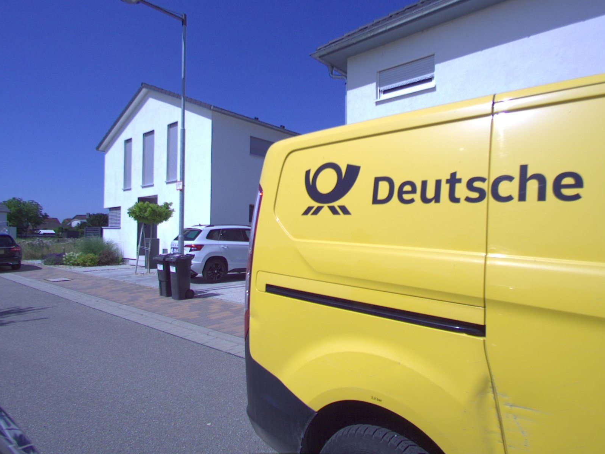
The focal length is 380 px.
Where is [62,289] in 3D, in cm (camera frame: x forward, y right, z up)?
(945, -610, -156)

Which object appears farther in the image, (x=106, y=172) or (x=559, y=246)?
(x=106, y=172)

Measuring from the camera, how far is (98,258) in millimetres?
15955

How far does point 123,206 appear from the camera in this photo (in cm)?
1742

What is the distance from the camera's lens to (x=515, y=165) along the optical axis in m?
1.35

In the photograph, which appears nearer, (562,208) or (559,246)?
(562,208)

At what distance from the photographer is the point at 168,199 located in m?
14.9

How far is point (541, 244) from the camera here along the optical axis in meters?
1.24

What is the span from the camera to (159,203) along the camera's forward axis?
15.3 meters

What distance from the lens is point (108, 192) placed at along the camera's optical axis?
18.6 m

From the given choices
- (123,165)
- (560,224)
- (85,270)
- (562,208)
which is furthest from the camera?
(123,165)

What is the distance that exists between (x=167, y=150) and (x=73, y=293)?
7.65 metres

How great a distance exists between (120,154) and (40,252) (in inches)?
274

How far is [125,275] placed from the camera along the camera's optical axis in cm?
1256

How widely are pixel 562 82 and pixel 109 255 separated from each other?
17666 mm

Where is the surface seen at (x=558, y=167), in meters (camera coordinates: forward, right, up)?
(1.25, 0.84, 0.19)

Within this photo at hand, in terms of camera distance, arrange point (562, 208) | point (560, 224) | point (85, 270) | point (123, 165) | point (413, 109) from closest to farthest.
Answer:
point (562, 208)
point (560, 224)
point (413, 109)
point (85, 270)
point (123, 165)

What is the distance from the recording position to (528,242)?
1.27 meters

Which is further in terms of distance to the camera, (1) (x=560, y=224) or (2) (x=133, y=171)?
(2) (x=133, y=171)

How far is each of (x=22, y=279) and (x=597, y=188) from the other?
14.6m

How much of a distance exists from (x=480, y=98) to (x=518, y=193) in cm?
36

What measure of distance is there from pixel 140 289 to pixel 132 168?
9306 mm

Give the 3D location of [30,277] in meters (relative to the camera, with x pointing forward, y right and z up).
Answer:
(12.20, -8.97, -1.63)
